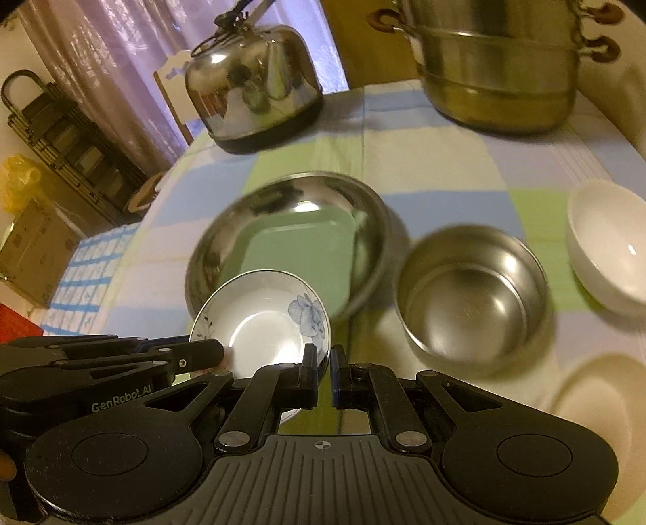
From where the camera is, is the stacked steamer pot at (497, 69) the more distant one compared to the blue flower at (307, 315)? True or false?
True

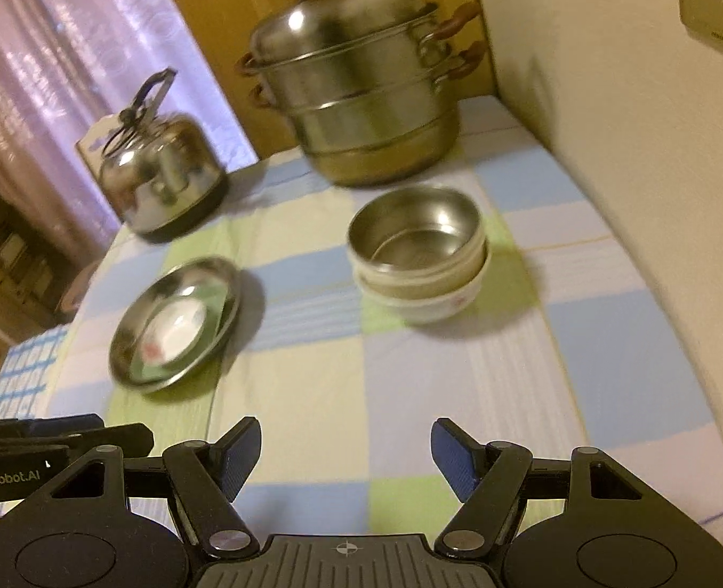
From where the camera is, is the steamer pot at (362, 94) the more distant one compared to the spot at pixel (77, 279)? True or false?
False

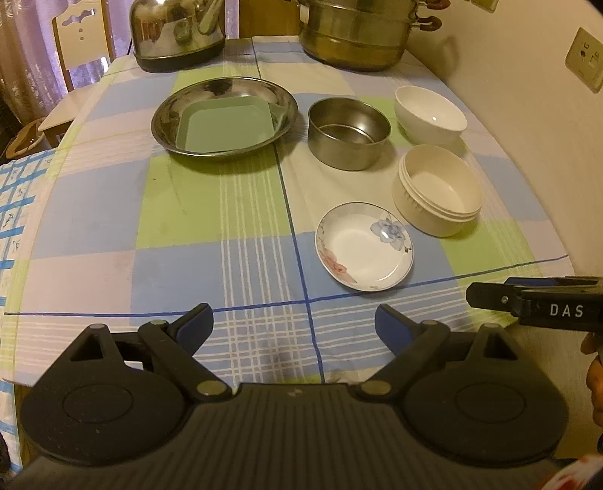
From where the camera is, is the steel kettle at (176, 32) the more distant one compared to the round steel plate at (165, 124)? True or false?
True

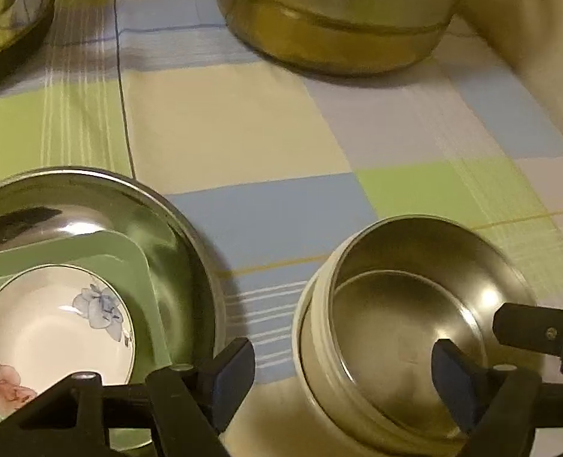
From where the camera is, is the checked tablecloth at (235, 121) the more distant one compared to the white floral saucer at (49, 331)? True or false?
True

